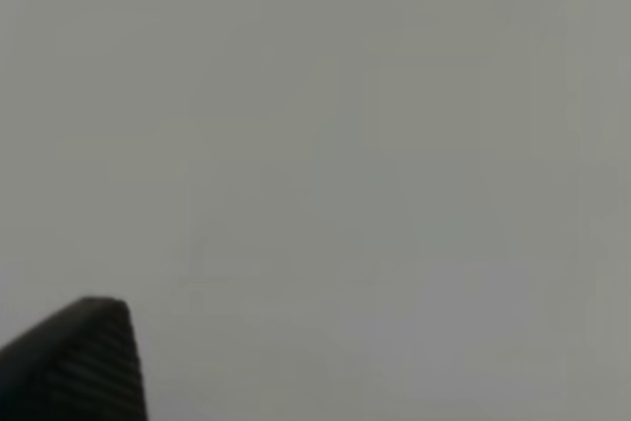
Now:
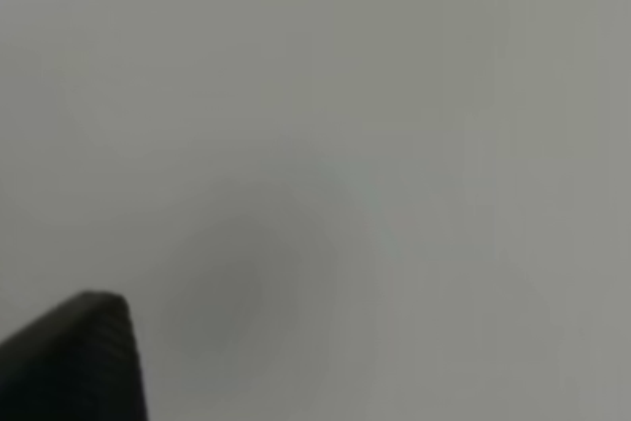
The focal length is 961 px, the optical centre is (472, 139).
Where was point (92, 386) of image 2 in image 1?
on the gripper
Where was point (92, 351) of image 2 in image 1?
on the gripper
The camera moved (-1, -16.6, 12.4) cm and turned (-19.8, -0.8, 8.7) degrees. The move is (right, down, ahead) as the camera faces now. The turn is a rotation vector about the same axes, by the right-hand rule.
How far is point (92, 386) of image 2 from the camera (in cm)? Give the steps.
Same point in image 1: it moves with the camera, so can't triangulate
Depth by eye ≈ 11.0 cm
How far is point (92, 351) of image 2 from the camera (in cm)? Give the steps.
Same point in image 1: it moves with the camera, so can't triangulate
Depth by eye ≈ 11.0 cm
